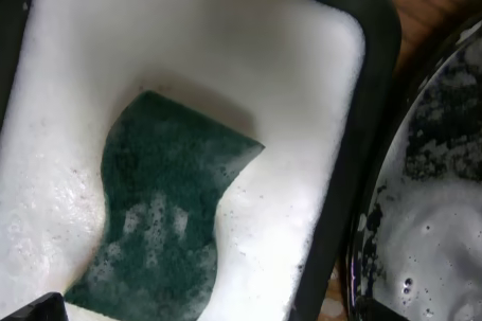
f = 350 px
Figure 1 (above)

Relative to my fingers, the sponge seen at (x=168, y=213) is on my left.
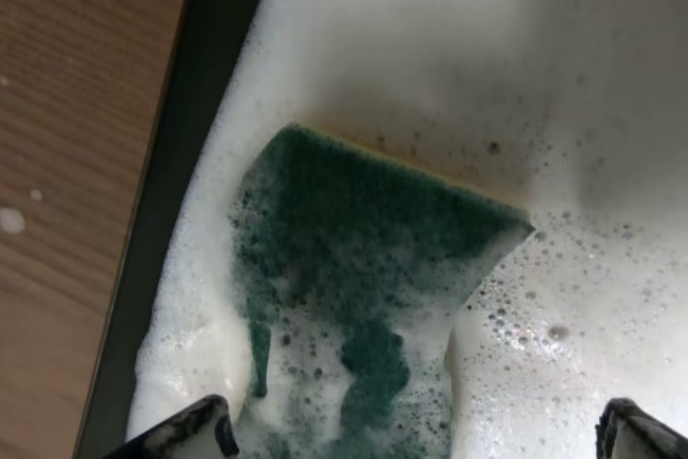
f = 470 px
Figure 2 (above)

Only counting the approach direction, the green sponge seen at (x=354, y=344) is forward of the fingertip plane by 0.03 metres.
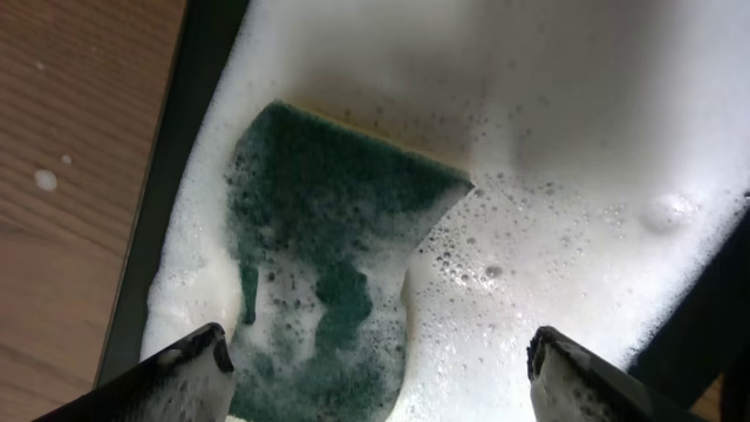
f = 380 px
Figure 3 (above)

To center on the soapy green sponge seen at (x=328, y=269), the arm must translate left.
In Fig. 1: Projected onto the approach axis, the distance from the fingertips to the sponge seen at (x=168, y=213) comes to 0.08 metres.
